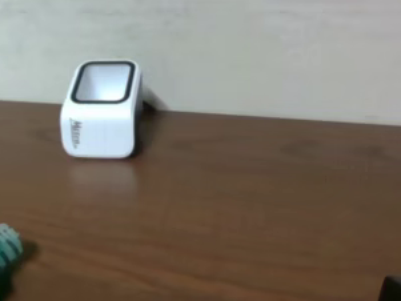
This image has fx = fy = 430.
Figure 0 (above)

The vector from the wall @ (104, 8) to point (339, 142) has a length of 35.0 centimetres.
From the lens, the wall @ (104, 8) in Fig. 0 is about 58.2 centimetres away.
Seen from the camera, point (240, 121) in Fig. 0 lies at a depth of 60.1 centimetres.
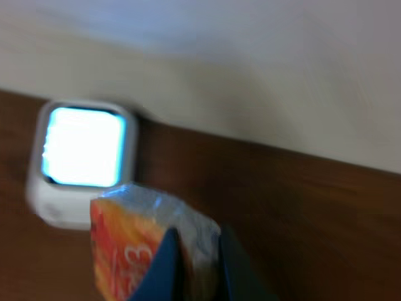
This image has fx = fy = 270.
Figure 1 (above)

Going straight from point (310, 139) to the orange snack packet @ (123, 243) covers 29.1 centimetres.
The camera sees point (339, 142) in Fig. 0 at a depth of 54.5 centimetres.
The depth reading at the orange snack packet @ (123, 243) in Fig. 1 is 10.0 centimetres.
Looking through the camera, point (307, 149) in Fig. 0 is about 53.1 centimetres away.
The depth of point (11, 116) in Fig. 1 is 35.2 centimetres.
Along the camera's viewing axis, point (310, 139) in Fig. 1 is 33.6 centimetres out.
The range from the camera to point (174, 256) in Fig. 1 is 7.1 centimetres.
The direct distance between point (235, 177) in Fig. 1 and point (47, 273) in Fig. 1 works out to 24.3 centimetres.
